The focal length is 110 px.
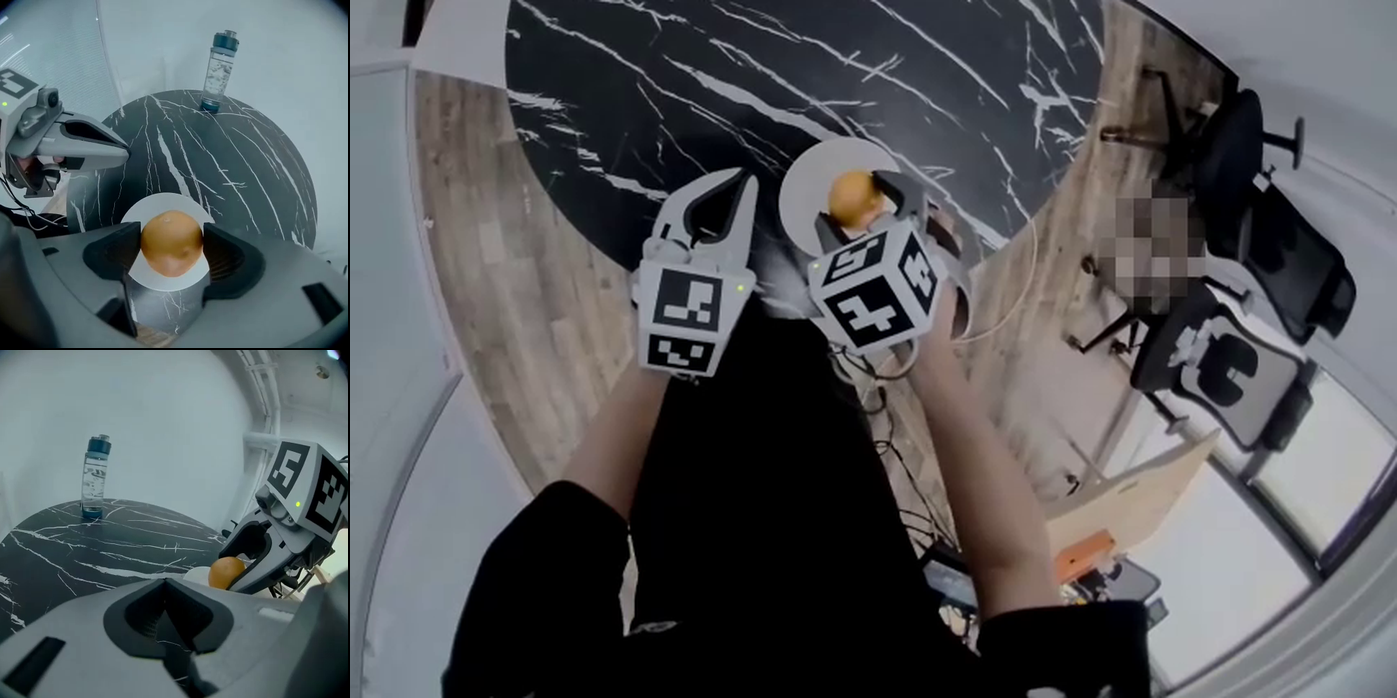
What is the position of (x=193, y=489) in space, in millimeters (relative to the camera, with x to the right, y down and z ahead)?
(205, -354, 1063)

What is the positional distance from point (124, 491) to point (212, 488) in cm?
103.8

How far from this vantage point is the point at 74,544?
16.8cm

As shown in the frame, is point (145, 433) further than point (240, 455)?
No

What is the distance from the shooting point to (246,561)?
1.176 feet

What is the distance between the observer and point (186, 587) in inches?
3.23

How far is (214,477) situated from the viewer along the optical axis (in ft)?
3.933

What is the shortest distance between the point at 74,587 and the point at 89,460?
31.8 cm

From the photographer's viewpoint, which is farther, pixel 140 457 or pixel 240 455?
pixel 240 455

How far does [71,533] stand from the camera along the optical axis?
0.631ft

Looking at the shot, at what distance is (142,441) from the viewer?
56.0 centimetres

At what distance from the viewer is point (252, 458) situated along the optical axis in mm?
1559

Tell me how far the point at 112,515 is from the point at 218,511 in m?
1.597

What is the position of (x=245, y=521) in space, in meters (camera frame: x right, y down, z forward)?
(0.122, -0.003, 0.164)

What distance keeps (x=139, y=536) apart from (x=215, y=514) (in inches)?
61.67

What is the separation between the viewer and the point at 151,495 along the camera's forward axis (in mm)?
800

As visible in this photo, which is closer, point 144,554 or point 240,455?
point 144,554

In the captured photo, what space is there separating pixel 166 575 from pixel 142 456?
2.337ft

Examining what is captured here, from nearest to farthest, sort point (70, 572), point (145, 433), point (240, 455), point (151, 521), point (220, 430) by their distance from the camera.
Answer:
point (70, 572) → point (151, 521) → point (145, 433) → point (220, 430) → point (240, 455)

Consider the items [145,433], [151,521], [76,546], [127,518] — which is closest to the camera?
[76,546]

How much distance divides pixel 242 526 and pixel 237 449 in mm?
1778

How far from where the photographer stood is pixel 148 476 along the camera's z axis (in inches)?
27.78

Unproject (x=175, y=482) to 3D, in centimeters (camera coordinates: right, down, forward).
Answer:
(1.5, -35.8, 88.2)
